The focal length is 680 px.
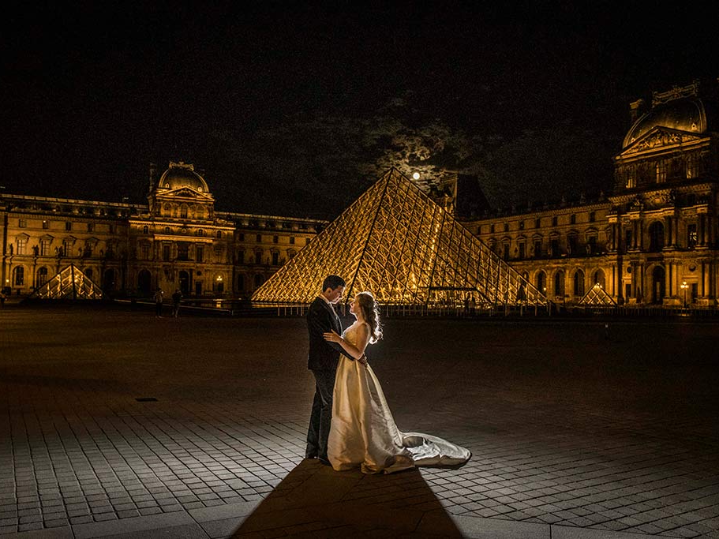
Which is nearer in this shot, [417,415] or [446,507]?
[446,507]

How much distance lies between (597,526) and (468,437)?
218 cm

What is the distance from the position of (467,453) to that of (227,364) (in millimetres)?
6582

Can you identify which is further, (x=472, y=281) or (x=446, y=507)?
(x=472, y=281)

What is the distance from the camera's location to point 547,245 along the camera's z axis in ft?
208

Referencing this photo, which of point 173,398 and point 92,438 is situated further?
point 173,398

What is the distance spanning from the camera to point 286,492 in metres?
4.19

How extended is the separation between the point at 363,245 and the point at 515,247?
38.8 meters

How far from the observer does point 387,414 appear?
480 cm

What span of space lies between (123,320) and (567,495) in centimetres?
2286

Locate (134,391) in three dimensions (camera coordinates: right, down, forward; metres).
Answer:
(-2.70, 1.46, 8.08)

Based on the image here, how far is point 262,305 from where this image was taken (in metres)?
37.3

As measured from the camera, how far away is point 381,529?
3.55m

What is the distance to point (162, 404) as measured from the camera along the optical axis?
23.7 ft

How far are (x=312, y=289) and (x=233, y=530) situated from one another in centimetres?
2913

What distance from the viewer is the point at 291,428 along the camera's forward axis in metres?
6.12

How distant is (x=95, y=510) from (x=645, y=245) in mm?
52608

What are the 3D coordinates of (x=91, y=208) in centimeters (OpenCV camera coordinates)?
(-2782, -632, 6988)

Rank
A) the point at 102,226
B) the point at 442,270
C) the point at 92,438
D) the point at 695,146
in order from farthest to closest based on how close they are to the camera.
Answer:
the point at 102,226, the point at 695,146, the point at 442,270, the point at 92,438

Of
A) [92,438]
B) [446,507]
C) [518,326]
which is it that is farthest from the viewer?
[518,326]

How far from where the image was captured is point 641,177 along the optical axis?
5141cm

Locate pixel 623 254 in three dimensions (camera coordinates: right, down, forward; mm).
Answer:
(20334, -1153, 52553)

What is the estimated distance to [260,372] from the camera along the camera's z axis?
9980 mm
